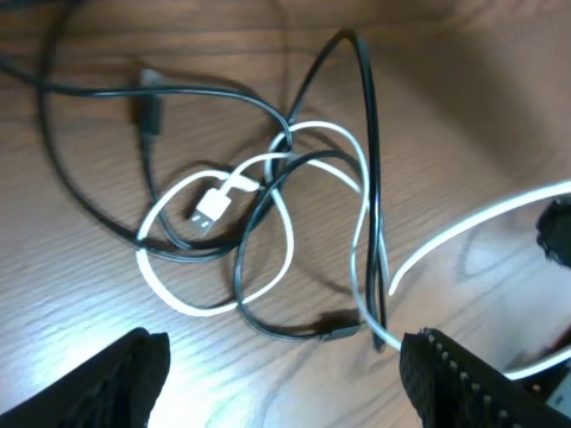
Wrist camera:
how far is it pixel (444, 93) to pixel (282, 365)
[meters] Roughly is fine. 0.27
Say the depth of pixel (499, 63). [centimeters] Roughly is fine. 39
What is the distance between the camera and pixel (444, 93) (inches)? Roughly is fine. 14
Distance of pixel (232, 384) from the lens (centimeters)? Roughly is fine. 25
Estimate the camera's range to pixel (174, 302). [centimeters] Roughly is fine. 22
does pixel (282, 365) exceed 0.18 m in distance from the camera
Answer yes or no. Yes.
